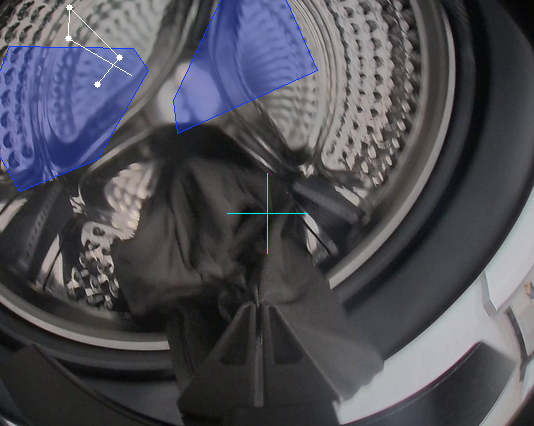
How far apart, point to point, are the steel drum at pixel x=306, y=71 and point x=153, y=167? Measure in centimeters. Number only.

30.9

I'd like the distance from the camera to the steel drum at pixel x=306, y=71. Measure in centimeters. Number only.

24.0

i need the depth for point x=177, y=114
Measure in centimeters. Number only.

15.7

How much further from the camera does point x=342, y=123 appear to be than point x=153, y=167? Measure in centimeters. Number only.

5.3

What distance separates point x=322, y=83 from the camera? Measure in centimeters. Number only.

23.8

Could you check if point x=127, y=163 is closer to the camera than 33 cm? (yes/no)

Yes.

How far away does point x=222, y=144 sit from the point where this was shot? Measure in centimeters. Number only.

21.2

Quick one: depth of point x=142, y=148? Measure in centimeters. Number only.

16.6

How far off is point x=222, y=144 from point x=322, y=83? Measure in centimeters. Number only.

21.6

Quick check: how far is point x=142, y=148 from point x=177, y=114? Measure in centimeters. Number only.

6.4

